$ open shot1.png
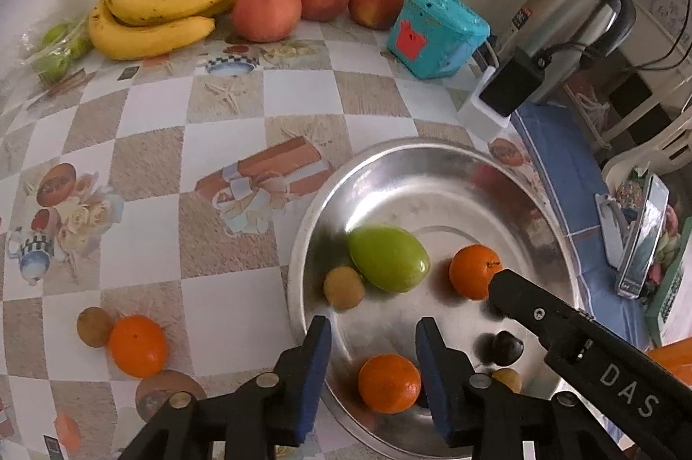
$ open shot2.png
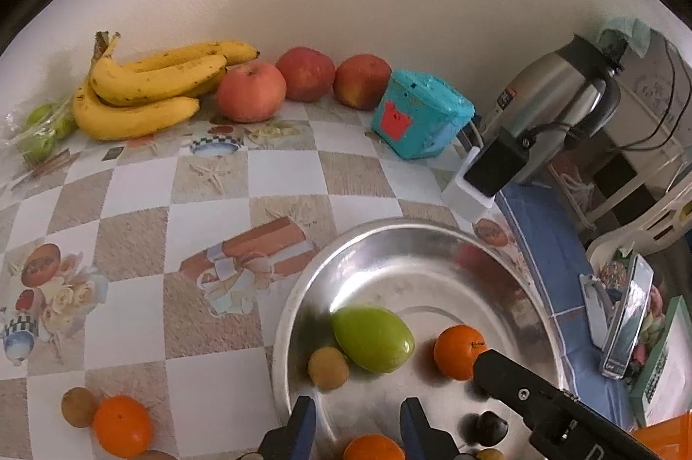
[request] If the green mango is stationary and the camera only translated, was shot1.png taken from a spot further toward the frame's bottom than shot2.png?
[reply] Yes
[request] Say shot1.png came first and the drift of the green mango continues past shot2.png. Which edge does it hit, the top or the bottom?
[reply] The bottom
